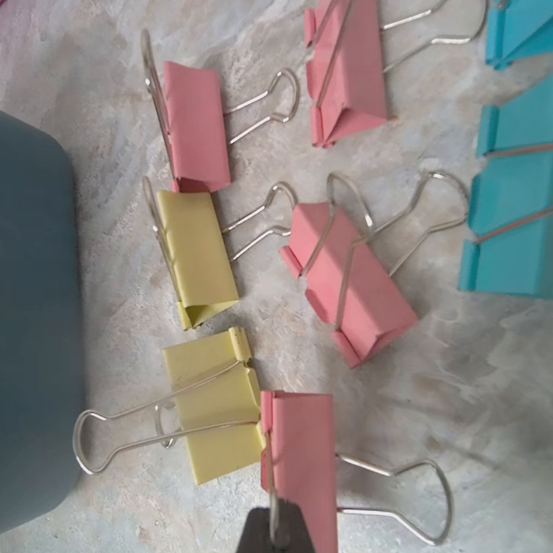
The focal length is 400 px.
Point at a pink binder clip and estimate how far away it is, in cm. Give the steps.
Position in the image: (188, 101)
Opposite edges: (185, 192), (218, 75)
Size in pixels = sqrt((218 - 185)^2 + (192 - 75)^2) = 122 px
True size: about 5.4 cm
Distance from the camera = focal length * true size / size in pixels = 400 * 5.4 / 122 = 17.7 cm
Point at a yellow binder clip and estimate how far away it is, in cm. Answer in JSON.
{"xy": [215, 397], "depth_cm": 15.7}
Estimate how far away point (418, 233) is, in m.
0.132
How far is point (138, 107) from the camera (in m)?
0.223
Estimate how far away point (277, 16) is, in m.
0.170
